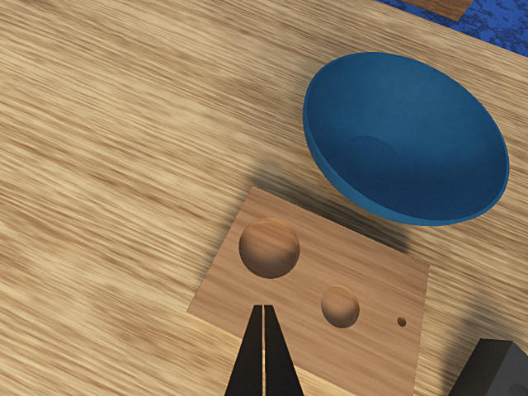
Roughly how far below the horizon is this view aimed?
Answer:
64 deg
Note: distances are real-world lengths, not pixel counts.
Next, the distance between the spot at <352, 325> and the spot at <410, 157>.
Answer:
20.0 cm
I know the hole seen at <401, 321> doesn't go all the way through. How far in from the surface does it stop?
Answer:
0.4 cm
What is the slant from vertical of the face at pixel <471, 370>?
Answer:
0 deg
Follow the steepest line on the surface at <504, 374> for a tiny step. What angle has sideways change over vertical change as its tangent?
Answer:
90 deg
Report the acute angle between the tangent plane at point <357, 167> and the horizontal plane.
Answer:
0 deg
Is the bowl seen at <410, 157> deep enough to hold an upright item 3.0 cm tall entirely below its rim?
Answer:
Yep
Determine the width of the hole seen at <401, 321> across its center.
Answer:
0.7 cm
